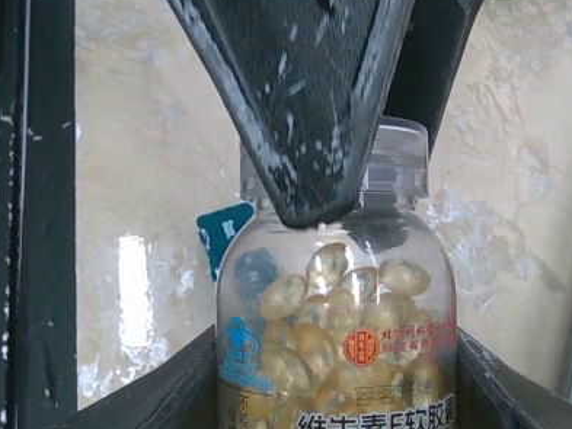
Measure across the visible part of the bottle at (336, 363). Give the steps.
Real size ~ 4.6 cm
Edges: (219, 364), (454, 363)
Size in the image = sqrt((454 - 219)**2 + (364 - 363)**2) = 235 px
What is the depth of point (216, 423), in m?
0.115
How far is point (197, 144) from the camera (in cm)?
42.4
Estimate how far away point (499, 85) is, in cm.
47.1
